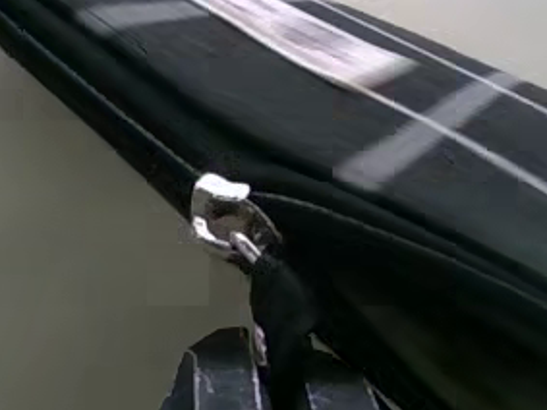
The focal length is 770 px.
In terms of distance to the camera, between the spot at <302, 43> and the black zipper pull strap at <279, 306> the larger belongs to the spot at <302, 43>.
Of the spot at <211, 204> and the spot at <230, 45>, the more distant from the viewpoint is the spot at <230, 45>.
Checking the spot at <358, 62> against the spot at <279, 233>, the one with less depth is the spot at <279, 233>.
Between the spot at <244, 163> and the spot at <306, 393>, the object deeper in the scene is the spot at <244, 163>.
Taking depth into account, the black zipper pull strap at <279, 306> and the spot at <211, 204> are 1.5 centimetres apart.
